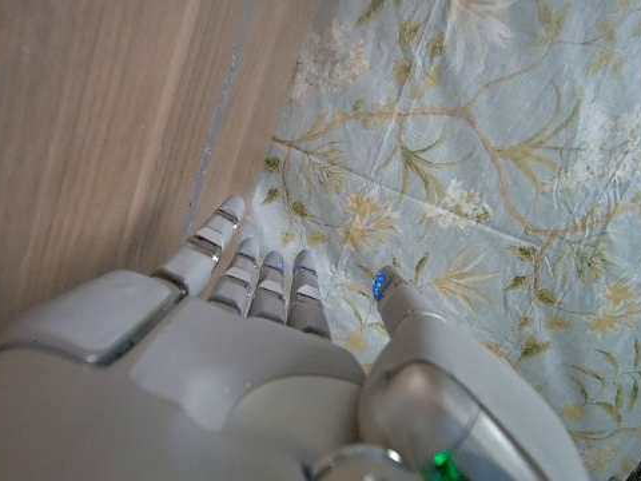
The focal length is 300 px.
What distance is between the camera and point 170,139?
175 mm

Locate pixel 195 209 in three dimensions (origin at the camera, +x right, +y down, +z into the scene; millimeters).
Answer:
(-111, -25, 252)

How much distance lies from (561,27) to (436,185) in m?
0.23

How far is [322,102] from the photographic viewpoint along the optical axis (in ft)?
1.58

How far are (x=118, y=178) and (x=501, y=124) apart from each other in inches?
19.99

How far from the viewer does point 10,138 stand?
0.08 m

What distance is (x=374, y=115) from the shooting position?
478 millimetres

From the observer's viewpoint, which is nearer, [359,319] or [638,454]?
[359,319]

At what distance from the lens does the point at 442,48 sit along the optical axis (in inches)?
17.99

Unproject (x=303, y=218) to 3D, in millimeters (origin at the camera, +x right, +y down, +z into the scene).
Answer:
(-32, -35, 517)

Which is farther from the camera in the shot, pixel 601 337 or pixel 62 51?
pixel 601 337

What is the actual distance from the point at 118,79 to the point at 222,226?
0.07 meters

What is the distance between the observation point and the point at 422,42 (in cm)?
45.7

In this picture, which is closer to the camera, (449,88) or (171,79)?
(171,79)

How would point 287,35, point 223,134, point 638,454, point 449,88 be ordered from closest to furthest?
point 223,134, point 287,35, point 449,88, point 638,454

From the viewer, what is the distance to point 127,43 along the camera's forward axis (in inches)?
4.65

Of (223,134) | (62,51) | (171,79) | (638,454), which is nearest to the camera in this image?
(62,51)

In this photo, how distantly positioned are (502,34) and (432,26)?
94mm

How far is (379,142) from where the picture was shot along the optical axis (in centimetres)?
48.4

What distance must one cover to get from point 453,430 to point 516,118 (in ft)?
1.72

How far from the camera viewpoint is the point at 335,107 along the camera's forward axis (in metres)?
0.48

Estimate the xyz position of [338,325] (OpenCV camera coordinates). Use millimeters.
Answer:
(31, 147, 557)

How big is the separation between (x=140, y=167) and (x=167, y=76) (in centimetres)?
4.7
